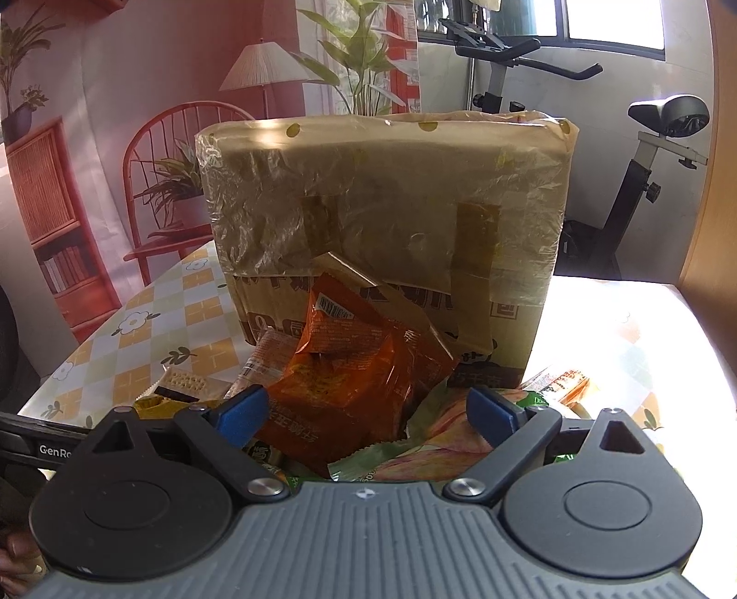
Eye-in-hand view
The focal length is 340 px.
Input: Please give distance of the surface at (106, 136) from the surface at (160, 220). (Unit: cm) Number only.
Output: 28.2
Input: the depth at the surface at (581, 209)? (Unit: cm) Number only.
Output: 106.8
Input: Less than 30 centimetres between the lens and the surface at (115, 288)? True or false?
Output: false
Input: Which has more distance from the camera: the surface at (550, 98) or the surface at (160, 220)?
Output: surface at (550, 98)
